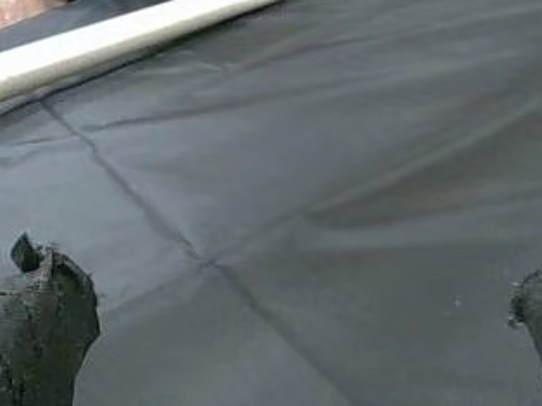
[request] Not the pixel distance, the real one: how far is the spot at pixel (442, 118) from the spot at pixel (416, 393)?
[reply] 19.3 centimeters
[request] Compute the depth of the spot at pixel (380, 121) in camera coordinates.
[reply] 38.4 centimeters
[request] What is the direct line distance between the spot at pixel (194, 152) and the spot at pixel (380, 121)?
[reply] 10.5 centimeters
